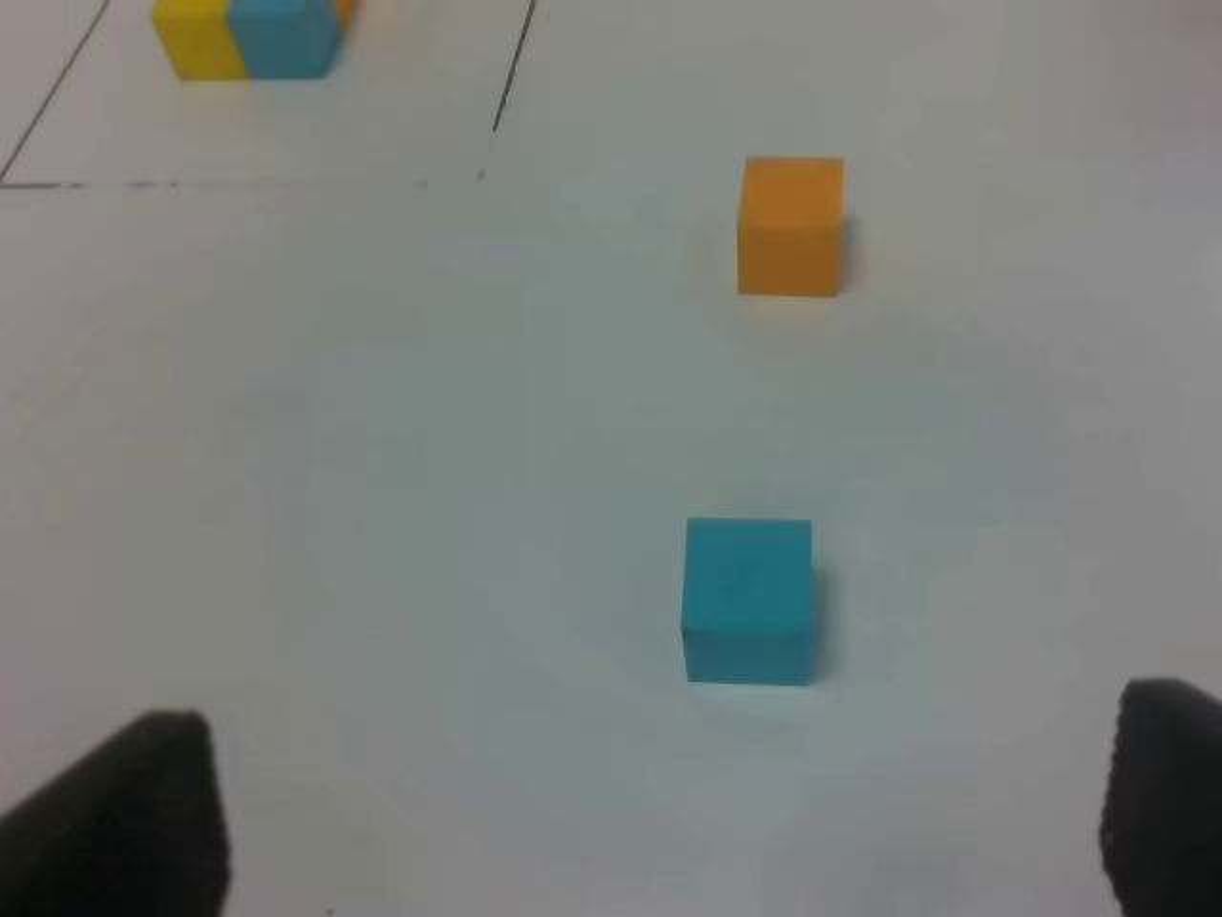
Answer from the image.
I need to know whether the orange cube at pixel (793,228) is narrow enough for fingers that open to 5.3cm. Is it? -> yep
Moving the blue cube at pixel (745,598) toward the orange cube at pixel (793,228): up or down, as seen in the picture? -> up
